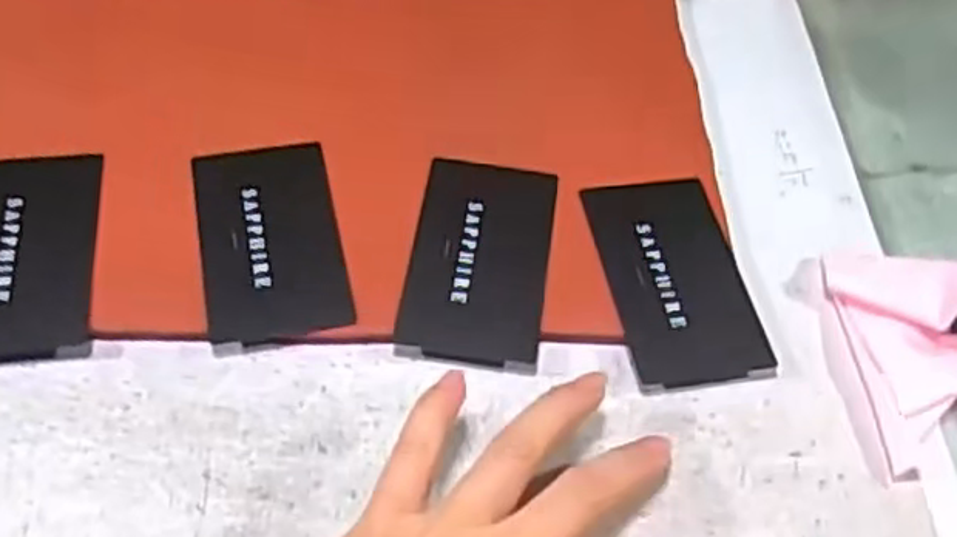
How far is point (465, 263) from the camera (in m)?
0.374
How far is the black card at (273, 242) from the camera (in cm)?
37.7
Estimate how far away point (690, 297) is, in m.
0.376
